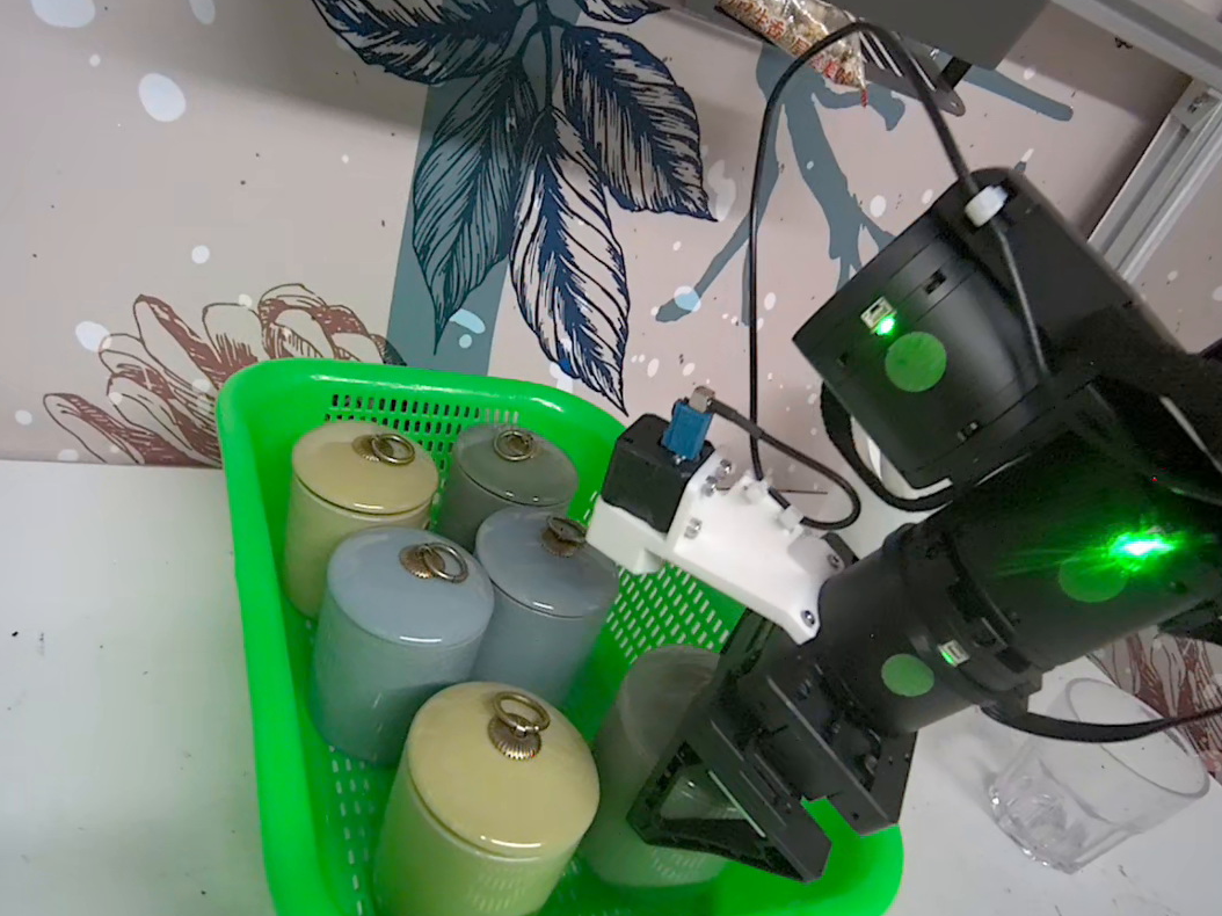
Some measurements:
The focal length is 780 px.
**Can the hand, opened 5 centimetres, get around the grey tea canister at (x=409, y=590)? Return a boolean.**
False

**Need to know how long the grey tea canister at (x=409, y=590) is before moving on. (in cm) Just the number.**
11.0

